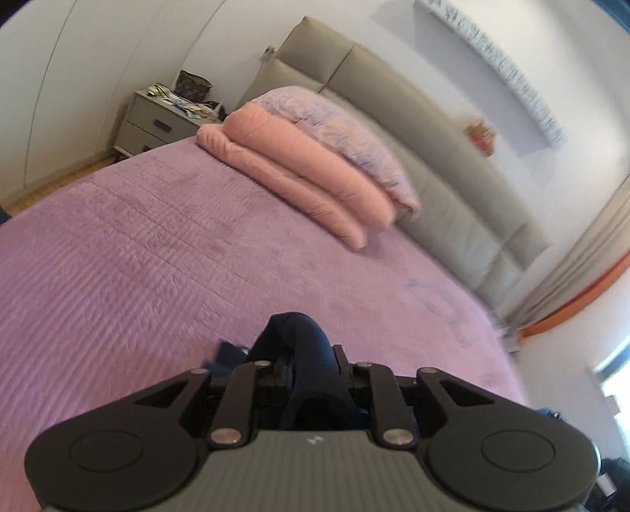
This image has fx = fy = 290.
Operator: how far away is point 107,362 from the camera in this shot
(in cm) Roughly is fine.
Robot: about 24 cm
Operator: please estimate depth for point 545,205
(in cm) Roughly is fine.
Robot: about 143 cm
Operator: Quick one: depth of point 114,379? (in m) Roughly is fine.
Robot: about 0.23 m
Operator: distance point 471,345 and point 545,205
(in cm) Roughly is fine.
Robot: about 126 cm
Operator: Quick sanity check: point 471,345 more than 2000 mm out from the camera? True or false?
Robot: false
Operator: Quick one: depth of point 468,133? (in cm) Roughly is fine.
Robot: about 128 cm
